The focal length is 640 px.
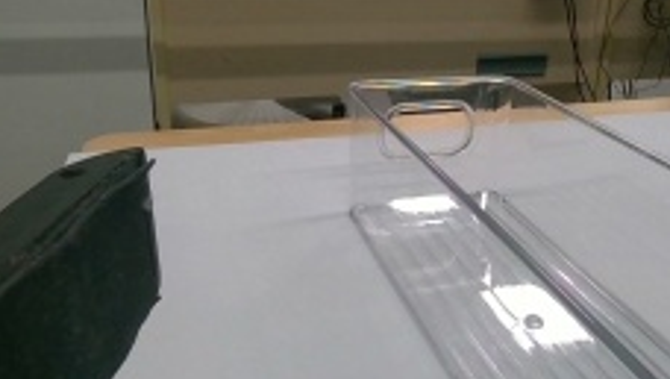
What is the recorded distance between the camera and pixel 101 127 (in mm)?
1421

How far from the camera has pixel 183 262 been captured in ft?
1.05

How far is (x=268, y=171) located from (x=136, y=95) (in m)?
1.09

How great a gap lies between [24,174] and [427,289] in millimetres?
1328

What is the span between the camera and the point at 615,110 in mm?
622

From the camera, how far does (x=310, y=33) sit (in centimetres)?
149.4

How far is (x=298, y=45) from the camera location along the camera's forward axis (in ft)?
4.93

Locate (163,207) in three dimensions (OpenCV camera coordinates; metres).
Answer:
(-0.096, 0.009, 0.371)

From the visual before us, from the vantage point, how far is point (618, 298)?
0.29 meters

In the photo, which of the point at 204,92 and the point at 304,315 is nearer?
the point at 304,315

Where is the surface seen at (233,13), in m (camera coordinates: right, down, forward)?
(-0.226, -0.397, 1.424)

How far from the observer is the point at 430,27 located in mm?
1553

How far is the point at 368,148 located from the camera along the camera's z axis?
336mm

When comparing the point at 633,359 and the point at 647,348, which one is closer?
the point at 633,359

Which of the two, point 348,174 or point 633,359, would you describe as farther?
point 348,174

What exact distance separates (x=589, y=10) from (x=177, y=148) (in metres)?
1.47

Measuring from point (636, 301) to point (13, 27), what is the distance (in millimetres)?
1328
